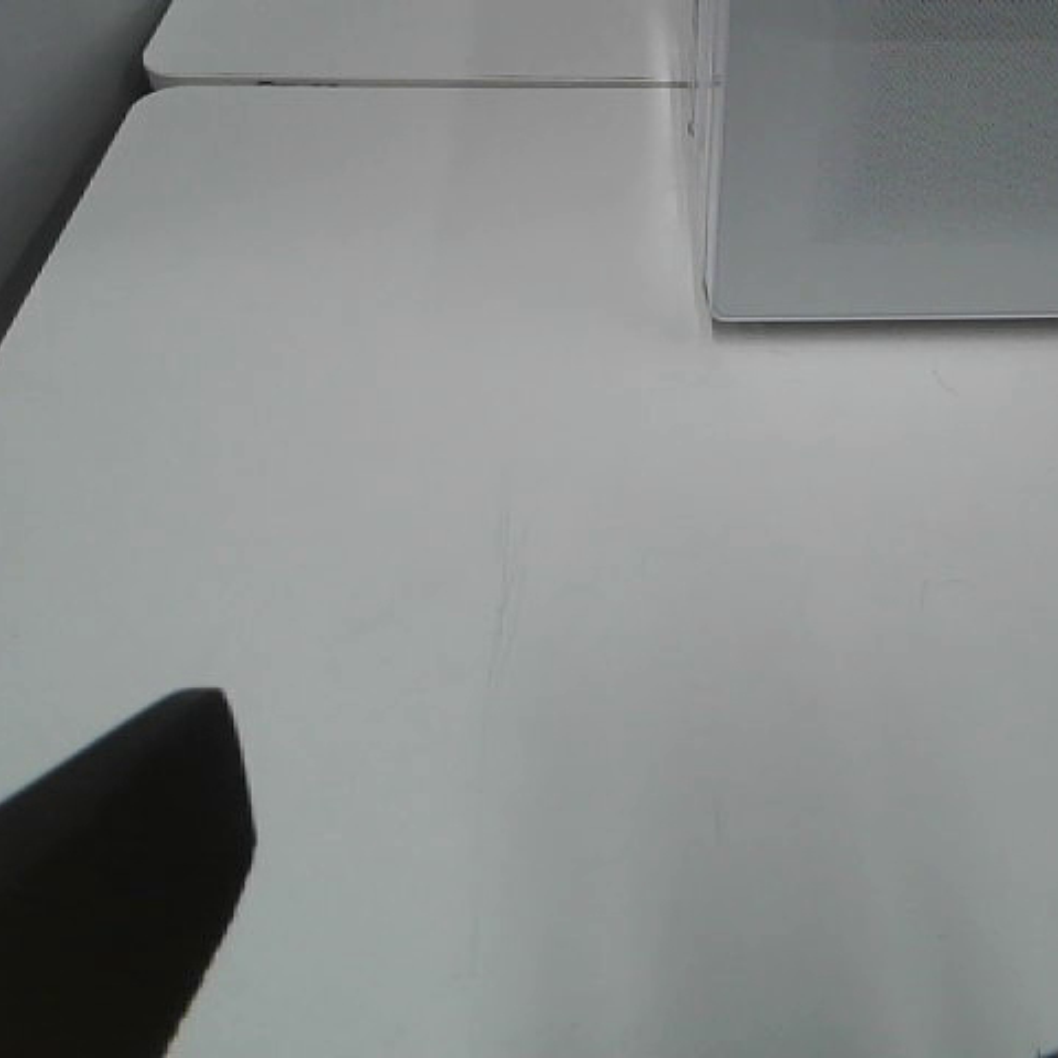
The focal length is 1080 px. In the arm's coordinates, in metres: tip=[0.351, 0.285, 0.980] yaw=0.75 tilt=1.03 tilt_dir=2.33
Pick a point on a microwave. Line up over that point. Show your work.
Microwave: pixel (907, 159)
Spot straight below the gripper: below the picture
Gap right in the picture ≈ 0.096 m
Gap up in the picture ≈ 0.351 m
Picture right, in the arm's axes = (cos(yaw), sin(yaw)) = (cos(0.75), sin(0.75)) = (0.732, 0.682)
Picture up, in the arm's axes = (-sin(yaw), cos(yaw)) = (-0.682, 0.732)
Move = gap right × picture right + gap up × picture up = 0.096 × (0.732, 0.682) + 0.351 × (-0.682, 0.732) = (-0.169, 0.322) m
Target = tip + move = (0.351, 0.285) + (-0.169, 0.322) = (0.182, 0.607) m
Length of the move = √((-0.169)² + 0.322²) = 0.364 m
Lined up already (within 0.02 m)? 0.364 ≥ 0.02, so no
